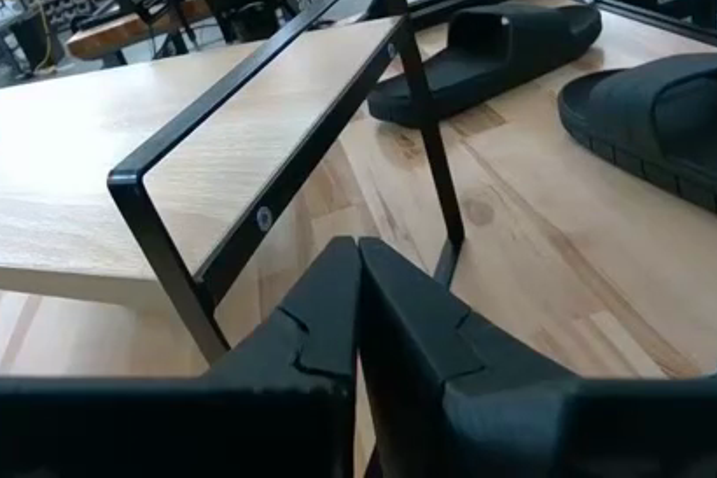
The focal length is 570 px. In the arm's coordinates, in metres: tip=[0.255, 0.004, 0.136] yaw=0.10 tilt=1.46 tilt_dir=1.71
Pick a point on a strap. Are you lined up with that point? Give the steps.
Strap: at (529, 28)
Spot straight below the gripper: below the picture
Gap right in the picture ≈ 0.151 m
Gap up in the picture ≈ 0.407 m
Picture right, in the arm's axes = (cos(yaw), sin(yaw)) = (cos(0.10), sin(0.10)) = (0.995, 0.100)
Picture up, in the arm's axes = (-sin(yaw), cos(yaw)) = (-0.100, 0.995)
Move = gap right · picture right + gap up · picture up = 0.151 · (0.995, 0.100) + 0.407 · (-0.100, 0.995) = (0.110, 0.420) m
Target = tip + move = (0.255, 0.004) + (0.110, 0.420) = (0.365, 0.424) m
Distance to move = √(0.110² + 0.420²) = 0.434 m
Lined up (within 0.02 m)? 0.434 ≥ 0.02, so no
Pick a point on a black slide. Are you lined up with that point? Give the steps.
Black slide: at (707, 125)
Spot straight below the gripper: below the picture
Gap right in the picture ≈ 0.179 m
Gap up in the picture ≈ 0.197 m
Picture right, in the arm's axes = (cos(yaw), sin(yaw)) = (cos(0.10), sin(0.10)) = (0.995, 0.100)
Picture up, in the arm's axes = (-sin(yaw), cos(yaw)) = (-0.100, 0.995)
Move = gap right · picture right + gap up · picture up = 0.179 · (0.995, 0.100) + 0.197 · (-0.100, 0.995) = (0.158, 0.214) m
Target = tip + move = (0.255, 0.004) + (0.158, 0.214) = (0.413, 0.218) m
Distance to move = √(0.158² + 0.214²) = 0.266 m
Lined up (within 0.02 m)? 0.266 ≥ 0.02, so no
